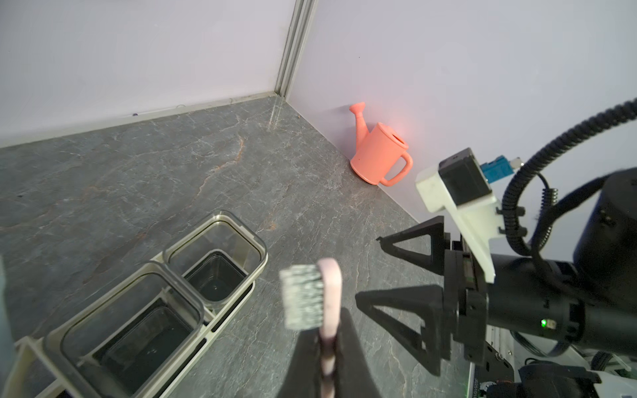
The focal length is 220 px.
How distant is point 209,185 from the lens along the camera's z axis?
38.9 cm

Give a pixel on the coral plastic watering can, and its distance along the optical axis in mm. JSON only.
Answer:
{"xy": [377, 156], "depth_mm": 539}

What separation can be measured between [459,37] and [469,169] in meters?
0.43

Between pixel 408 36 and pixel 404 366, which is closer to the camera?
pixel 404 366

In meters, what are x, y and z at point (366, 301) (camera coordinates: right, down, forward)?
(0.040, 0.088, 0.201)

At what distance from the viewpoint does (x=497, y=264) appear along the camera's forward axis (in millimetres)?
177

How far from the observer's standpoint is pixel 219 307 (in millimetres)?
203

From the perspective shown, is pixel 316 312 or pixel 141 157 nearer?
pixel 316 312

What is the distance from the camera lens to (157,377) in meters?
0.16

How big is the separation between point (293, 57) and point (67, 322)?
0.67m

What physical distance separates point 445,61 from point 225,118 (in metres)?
0.49

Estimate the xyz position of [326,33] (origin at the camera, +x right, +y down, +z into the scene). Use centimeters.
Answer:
(1.4, -39.0, 57.2)

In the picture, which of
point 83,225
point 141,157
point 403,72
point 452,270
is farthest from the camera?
point 403,72

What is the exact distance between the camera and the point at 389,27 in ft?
1.62

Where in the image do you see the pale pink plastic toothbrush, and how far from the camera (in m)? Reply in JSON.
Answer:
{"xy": [330, 286], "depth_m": 0.069}

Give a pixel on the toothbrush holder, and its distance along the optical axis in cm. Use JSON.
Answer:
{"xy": [257, 241], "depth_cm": 25.3}

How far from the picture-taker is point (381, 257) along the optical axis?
449 mm

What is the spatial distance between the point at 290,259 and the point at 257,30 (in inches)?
19.74

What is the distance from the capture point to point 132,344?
0.23 m

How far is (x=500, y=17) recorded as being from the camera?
401mm
